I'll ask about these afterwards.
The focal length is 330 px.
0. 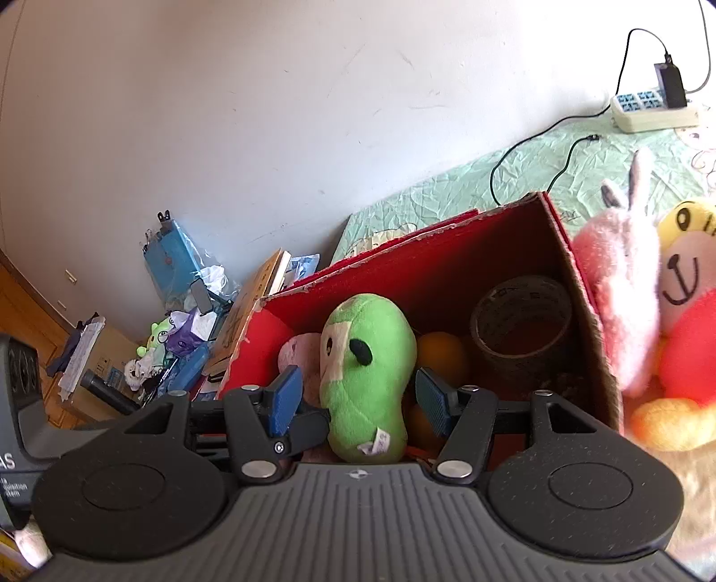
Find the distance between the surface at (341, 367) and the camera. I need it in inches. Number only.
9
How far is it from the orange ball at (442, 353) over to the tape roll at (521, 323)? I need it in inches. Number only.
3
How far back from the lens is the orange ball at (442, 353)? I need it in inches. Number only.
10
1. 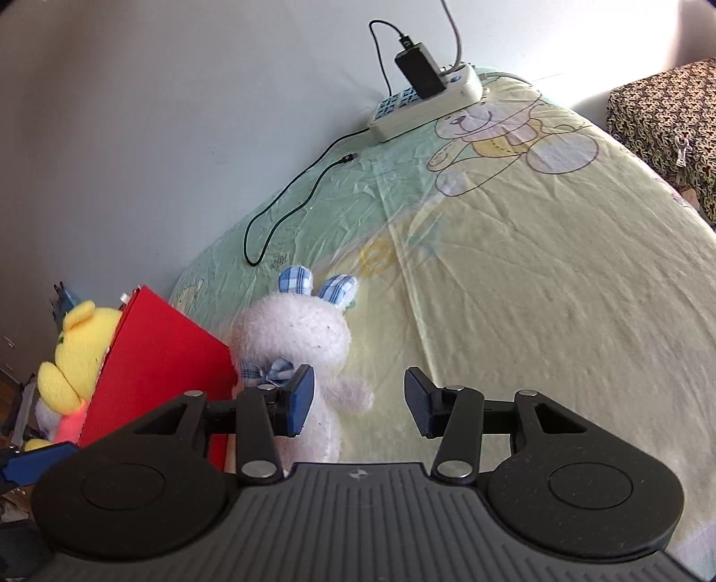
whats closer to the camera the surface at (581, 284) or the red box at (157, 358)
surface at (581, 284)
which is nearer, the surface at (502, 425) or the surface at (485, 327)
surface at (502, 425)
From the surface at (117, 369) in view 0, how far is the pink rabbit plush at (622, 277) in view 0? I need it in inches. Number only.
53
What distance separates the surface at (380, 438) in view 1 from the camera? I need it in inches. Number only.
7
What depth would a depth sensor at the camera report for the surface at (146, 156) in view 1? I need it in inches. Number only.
21
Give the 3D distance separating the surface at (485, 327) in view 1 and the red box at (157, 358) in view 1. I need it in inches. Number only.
10
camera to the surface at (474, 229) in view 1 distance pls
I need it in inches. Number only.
9
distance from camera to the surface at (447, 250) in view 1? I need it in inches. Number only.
9
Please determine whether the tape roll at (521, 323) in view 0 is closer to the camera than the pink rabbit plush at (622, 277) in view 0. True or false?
false
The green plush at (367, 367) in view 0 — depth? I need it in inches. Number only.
8
